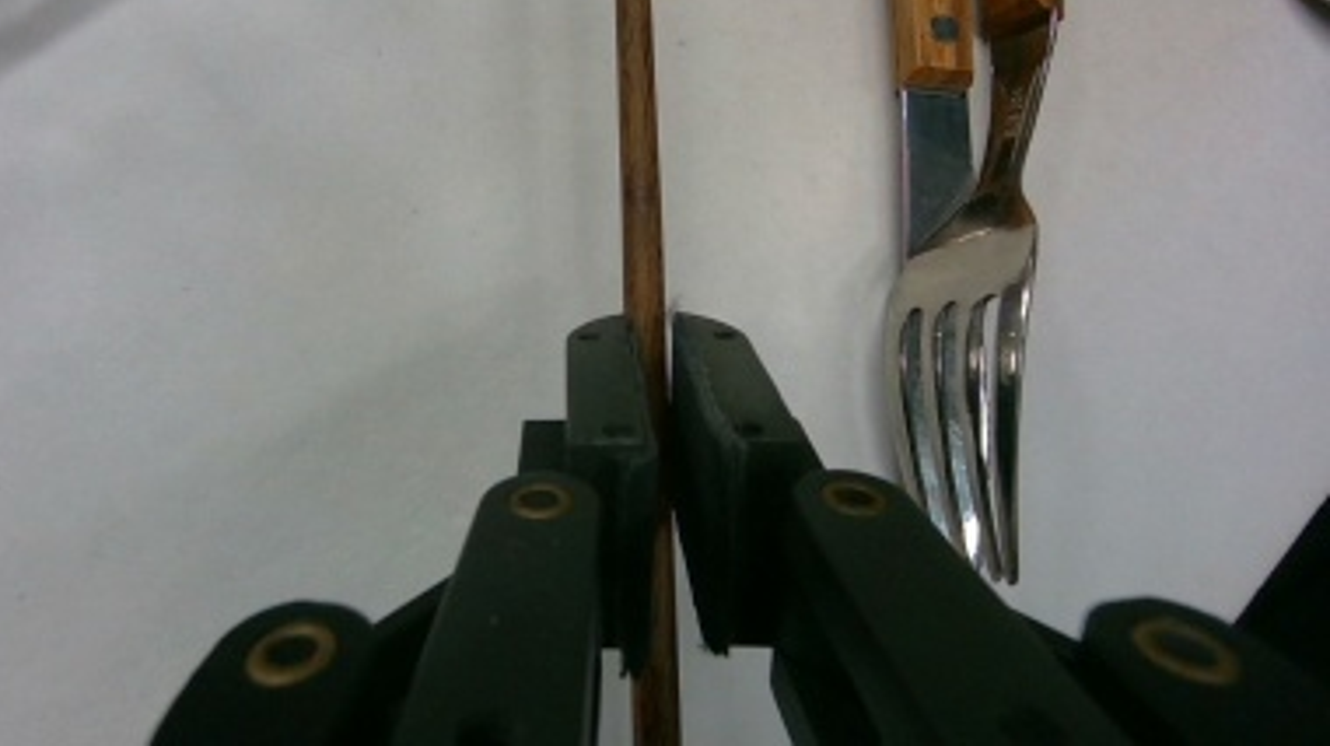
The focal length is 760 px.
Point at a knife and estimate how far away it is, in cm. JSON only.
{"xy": [925, 194], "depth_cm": 13.8}
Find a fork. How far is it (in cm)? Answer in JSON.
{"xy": [960, 292], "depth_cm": 12.7}
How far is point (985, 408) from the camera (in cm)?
11.9
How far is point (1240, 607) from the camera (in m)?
0.13
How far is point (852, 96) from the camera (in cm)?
14.7
